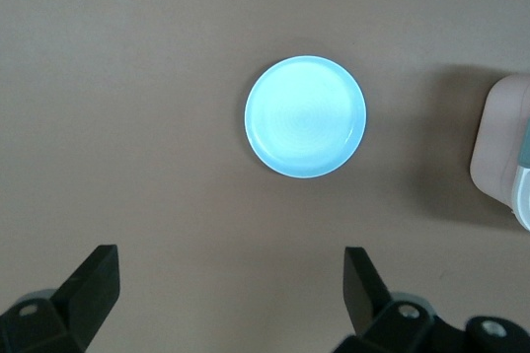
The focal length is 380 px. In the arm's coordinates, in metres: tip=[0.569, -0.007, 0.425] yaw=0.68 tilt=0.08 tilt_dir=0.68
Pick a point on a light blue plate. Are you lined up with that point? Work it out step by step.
Light blue plate: pixel (305, 108)
Going straight down, the gripper lands at: (226, 139)
Offset right in the picture ≈ 0.123 m
Offset up in the picture ≈ 0.045 m
Picture right, in the arm's axes = (cos(yaw), sin(yaw)) = (cos(0.68), sin(0.68)) = (0.778, 0.629)
Picture up, in the arm's axes = (-sin(yaw), cos(yaw)) = (-0.629, 0.778)
Move = offset right · picture right + offset up · picture up = 0.123 · (0.778, 0.629) + 0.045 · (-0.629, 0.778) = (0.067, 0.112) m
Goal = tip + move = (0.569, -0.007) + (0.067, 0.112) = (0.636, 0.105) m
Length of the move = √(0.067² + 0.112²) = 0.131 m
Lined up (within 0.02 m)? 0.131 ≥ 0.02, so no
